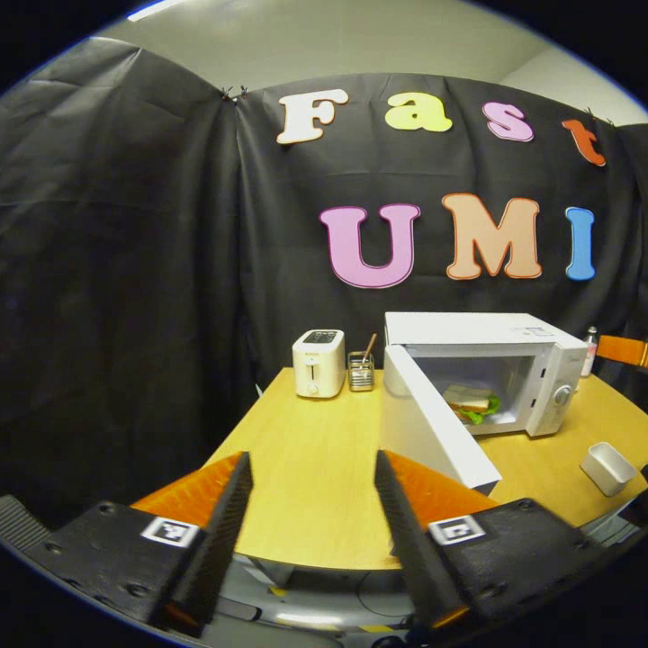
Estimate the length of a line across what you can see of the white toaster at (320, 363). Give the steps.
True size: about 13.1 cm
Opposite edges: (294, 365), (344, 362)
Apparent size = sqrt((344 - 294)^2 + (365 - 362)^2) = 50 px
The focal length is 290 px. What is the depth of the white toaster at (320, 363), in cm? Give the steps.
Distance = focal length * true size / apparent size = 290 * 13.1 / 50 = 76.0 cm
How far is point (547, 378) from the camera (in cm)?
40.8
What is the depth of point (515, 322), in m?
0.548
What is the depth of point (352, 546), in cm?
28.7
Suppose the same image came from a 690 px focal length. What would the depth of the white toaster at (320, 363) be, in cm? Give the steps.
Distance = focal length * true size / apparent size = 690 * 13.1 / 50 = 180.8 cm
